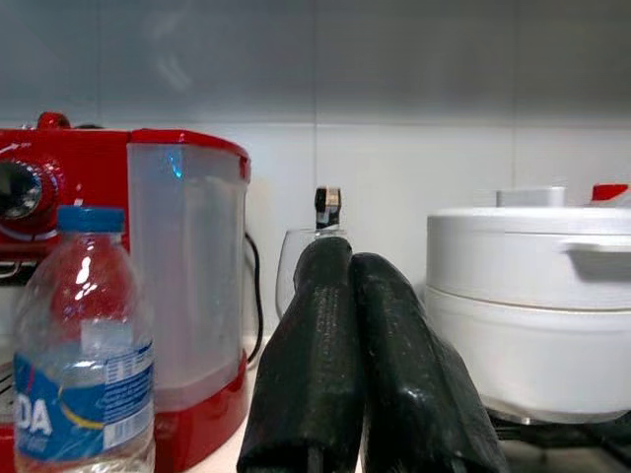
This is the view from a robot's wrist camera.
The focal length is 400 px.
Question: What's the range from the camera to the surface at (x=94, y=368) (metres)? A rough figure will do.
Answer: 0.19 meters

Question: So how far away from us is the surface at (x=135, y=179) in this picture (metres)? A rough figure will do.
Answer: 0.31 meters

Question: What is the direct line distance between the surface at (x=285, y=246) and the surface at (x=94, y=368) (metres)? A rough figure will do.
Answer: 0.23 meters

